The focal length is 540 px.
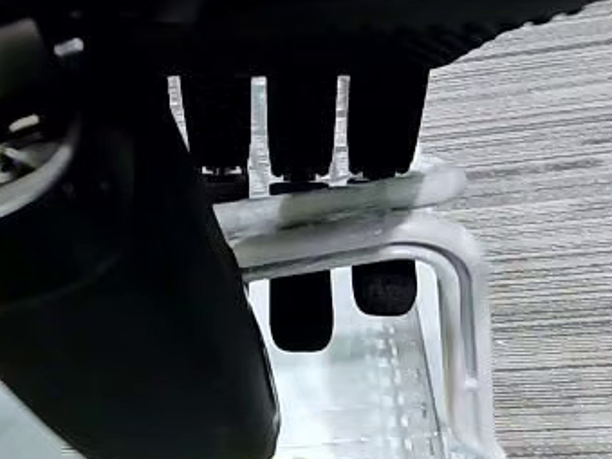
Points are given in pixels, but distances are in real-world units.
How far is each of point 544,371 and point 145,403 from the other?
0.608 metres

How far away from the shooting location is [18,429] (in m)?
0.292

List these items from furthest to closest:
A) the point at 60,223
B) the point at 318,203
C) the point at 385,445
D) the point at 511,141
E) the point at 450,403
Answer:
the point at 511,141 > the point at 385,445 > the point at 450,403 > the point at 318,203 > the point at 60,223

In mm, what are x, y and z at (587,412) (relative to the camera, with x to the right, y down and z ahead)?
(282, 185, 574)

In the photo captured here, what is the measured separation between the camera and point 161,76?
0.213 ft

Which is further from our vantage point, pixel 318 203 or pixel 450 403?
pixel 450 403

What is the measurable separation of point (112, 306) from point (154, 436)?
0.090ft

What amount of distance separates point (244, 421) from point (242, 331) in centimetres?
1.7

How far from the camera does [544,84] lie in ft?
2.671

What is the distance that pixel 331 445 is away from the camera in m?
0.415

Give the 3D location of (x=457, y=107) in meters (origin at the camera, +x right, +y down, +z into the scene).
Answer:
(0.216, -0.176, 0.813)

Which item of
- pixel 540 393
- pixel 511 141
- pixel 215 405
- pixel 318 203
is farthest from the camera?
pixel 511 141

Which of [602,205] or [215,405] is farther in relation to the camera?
[602,205]

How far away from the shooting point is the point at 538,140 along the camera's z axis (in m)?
0.764

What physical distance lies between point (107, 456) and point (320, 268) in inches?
1.91

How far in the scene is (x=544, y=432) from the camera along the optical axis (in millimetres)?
567

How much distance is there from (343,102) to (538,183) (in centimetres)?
67.3

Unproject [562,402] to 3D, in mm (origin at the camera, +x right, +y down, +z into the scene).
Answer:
(261, 177, 581)

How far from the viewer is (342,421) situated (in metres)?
0.421

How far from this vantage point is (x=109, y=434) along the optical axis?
0.075 meters

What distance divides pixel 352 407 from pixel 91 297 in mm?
394

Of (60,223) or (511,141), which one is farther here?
(511,141)

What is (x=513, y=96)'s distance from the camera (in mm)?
809
